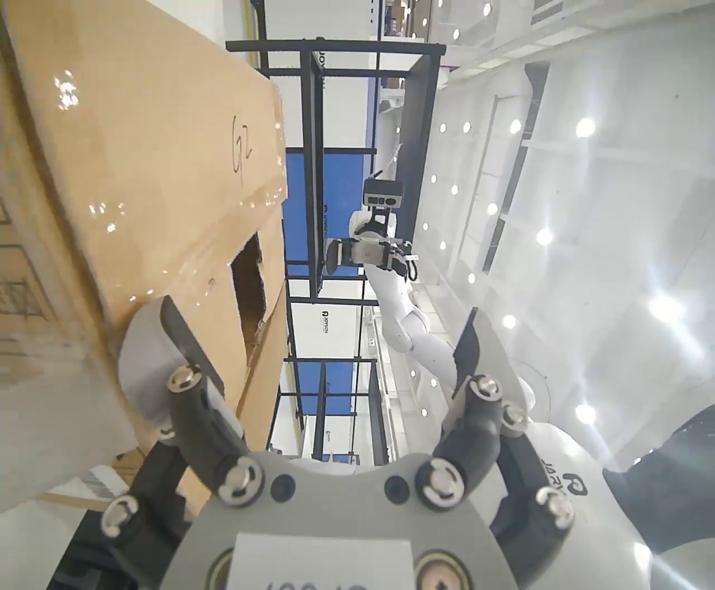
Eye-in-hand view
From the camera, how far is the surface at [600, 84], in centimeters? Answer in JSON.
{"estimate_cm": 333.4}
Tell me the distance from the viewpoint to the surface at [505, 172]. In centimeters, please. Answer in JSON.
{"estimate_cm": 487.5}
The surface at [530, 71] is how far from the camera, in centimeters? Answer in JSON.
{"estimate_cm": 418.8}
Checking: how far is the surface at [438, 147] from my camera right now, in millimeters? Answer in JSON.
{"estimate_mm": 5686}
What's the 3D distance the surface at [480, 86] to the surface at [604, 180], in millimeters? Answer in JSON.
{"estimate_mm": 3049}
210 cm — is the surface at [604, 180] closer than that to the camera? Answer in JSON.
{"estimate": false}
